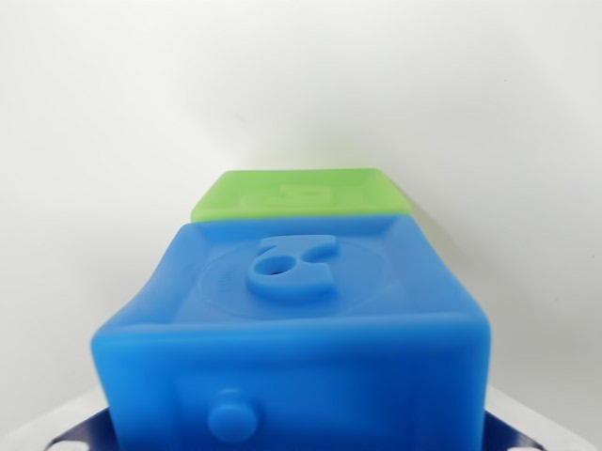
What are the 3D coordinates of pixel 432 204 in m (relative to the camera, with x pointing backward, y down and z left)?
(-0.170, -0.008, -0.044)

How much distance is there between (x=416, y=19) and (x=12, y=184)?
0.483 feet

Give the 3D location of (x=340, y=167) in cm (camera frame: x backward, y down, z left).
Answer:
(-16.6, -2.1, -1.1)

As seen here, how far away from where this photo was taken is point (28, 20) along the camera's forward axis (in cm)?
15.2

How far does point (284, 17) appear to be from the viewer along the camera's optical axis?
0.152 m

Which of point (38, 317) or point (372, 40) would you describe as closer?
point (372, 40)

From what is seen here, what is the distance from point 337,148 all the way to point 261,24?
4.7 cm

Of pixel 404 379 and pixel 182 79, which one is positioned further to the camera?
pixel 182 79

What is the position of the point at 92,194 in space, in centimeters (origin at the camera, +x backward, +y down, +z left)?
(-16.8, -1.1, 7.6)

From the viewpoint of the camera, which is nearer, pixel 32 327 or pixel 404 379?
pixel 404 379

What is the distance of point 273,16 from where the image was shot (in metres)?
0.152

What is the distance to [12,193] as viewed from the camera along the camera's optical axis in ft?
0.551

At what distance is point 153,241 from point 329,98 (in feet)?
0.264

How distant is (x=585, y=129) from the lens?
0.162 metres

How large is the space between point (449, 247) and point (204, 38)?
0.110m

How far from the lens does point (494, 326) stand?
0.600ft

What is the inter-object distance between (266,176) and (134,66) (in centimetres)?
5.6

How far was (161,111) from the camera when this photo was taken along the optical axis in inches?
6.31

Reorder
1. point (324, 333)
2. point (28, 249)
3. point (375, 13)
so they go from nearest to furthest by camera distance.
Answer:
point (324, 333) < point (375, 13) < point (28, 249)

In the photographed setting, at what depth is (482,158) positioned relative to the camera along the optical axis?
0.165 metres

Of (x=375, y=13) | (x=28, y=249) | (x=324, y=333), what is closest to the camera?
(x=324, y=333)

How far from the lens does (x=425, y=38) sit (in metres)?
0.154

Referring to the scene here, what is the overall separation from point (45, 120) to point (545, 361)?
0.202m
